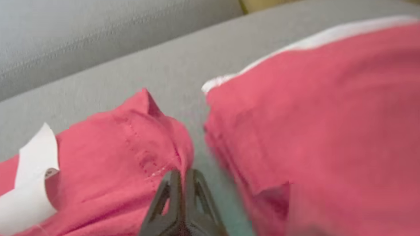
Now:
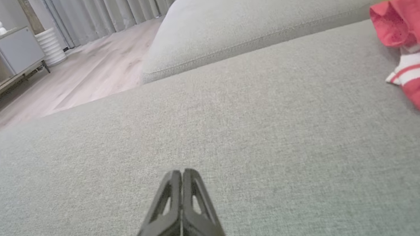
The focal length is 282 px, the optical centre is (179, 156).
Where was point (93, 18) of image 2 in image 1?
out of view
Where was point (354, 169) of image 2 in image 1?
out of view
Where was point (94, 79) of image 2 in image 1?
out of view
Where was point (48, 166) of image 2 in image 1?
out of view
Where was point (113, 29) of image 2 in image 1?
out of view
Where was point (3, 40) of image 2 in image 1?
out of view
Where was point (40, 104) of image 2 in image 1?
out of view
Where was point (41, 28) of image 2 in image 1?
out of view
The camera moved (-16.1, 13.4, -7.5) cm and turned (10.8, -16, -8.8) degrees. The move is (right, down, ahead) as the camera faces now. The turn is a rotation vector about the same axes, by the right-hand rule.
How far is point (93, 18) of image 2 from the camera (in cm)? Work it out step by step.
In image 1: out of view, so can't triangulate
Depth ~ 363.2 cm
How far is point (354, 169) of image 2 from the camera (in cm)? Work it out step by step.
In image 1: out of view, so can't triangulate
Depth ~ 17.2 cm
